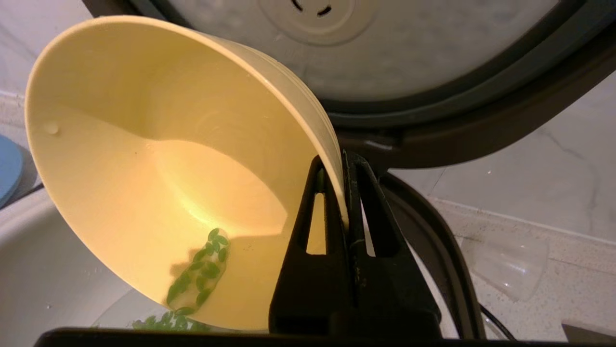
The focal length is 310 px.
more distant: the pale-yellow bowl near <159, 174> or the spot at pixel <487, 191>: the spot at pixel <487, 191>
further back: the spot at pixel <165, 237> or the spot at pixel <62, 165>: the spot at pixel <165, 237>
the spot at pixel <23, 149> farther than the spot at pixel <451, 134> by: 23.9 centimetres
